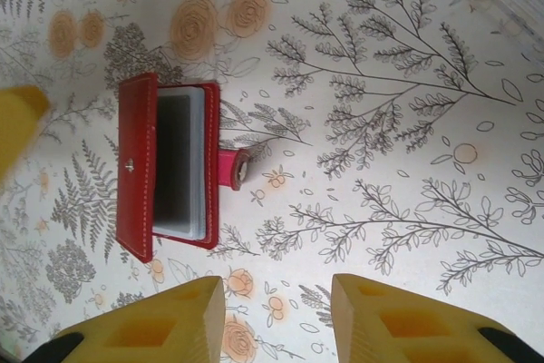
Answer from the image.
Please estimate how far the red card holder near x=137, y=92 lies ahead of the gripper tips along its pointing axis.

Approx. 13 cm

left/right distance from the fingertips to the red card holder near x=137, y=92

Left 8 cm

